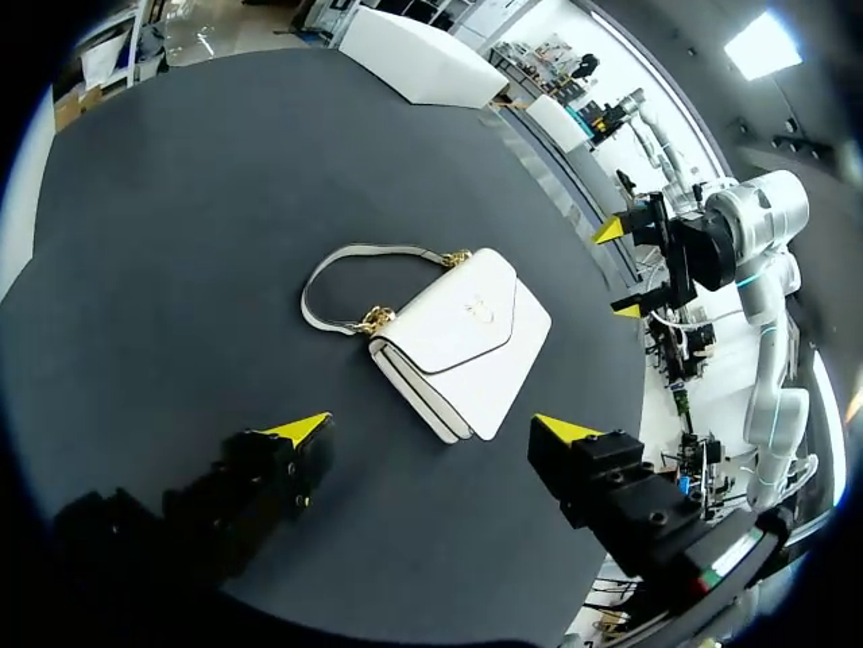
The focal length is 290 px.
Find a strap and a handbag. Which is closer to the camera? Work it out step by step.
Strap: pixel (358, 249), depth: about 29.9 cm
Handbag: pixel (456, 351), depth: about 25.5 cm
Compare the depths: 25.5 < 29.9
Closer: handbag
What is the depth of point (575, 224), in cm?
76.4
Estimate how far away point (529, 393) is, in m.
0.379
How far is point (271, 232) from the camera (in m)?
0.251
